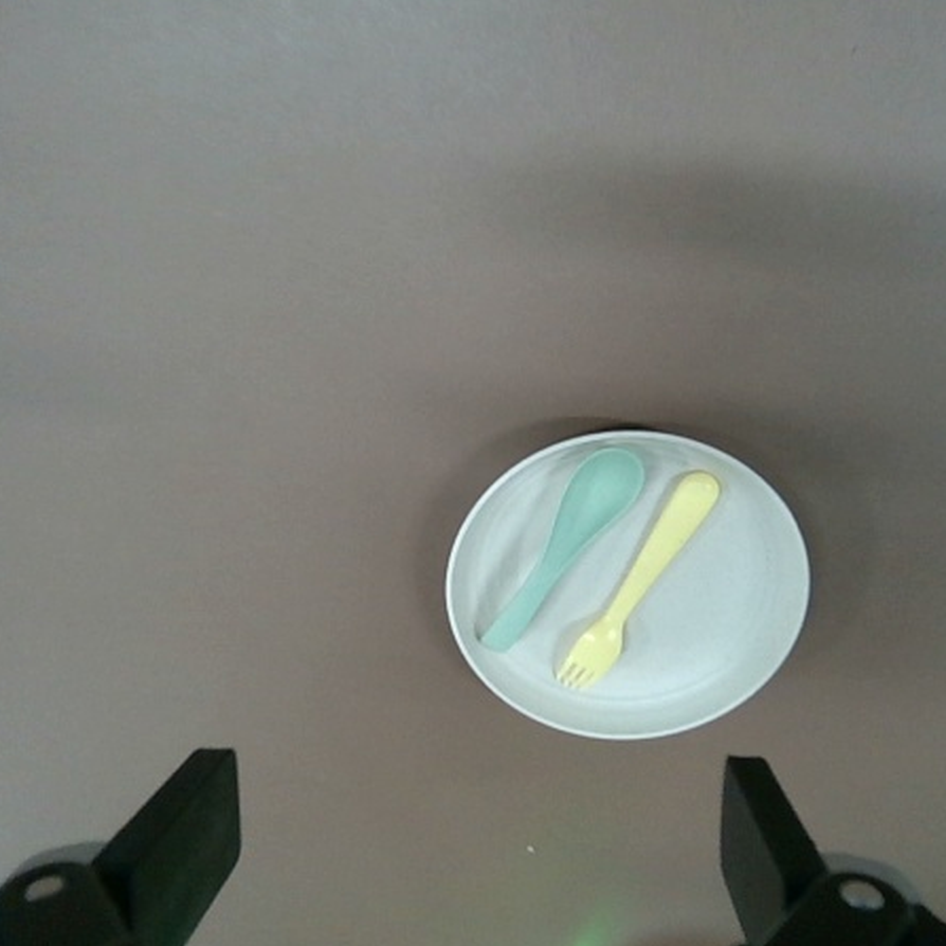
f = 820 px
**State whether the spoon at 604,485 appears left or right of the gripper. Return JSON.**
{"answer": "right"}

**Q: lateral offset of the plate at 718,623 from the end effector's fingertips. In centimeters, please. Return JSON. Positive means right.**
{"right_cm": 11.9}

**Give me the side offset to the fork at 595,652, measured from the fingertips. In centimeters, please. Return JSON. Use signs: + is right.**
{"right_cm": 4.6}

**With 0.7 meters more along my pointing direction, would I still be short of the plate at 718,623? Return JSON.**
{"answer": false}

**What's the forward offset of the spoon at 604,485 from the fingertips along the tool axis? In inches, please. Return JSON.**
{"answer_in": 10.8}

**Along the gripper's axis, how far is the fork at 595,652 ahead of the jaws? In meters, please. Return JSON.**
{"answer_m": 0.317}

